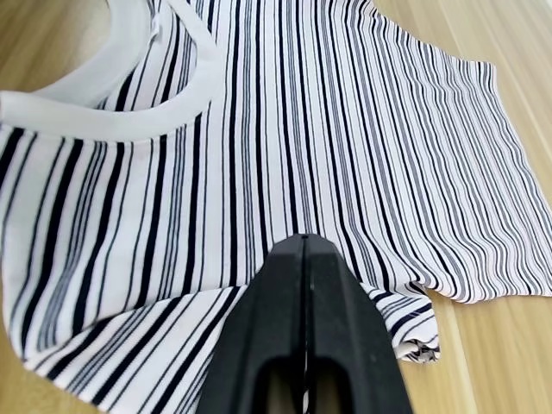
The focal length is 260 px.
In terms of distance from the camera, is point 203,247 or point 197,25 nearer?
point 203,247

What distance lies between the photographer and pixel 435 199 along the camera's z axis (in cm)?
23.6

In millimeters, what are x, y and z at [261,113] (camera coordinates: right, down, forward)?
(-14, -81, 197)

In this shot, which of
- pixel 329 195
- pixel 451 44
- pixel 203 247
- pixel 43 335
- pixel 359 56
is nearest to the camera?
pixel 43 335

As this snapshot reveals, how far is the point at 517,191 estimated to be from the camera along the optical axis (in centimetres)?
29.0

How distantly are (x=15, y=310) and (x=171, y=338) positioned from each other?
60mm

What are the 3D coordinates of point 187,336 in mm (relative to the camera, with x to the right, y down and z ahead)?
(-43, 54, 122)

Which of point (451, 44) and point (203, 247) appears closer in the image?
point (203, 247)

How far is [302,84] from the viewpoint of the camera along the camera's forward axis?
0.228 meters

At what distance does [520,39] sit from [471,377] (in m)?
0.606

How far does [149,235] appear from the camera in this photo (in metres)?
0.132

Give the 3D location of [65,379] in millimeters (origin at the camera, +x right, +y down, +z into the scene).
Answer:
(-83, 62, 100)

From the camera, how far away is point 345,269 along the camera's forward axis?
72 mm

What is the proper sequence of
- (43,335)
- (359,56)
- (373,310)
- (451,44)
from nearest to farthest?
(373,310), (43,335), (359,56), (451,44)

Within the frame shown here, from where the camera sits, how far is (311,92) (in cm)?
22.9

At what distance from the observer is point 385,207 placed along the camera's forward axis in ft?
0.689

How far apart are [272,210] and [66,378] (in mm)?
124

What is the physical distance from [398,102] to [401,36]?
12.2 cm

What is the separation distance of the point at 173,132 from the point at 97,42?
0.080m

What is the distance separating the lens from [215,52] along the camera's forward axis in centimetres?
19.9

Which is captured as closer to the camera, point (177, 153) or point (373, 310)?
point (373, 310)

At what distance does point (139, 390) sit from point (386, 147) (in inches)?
9.66

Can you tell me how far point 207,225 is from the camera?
0.148 m
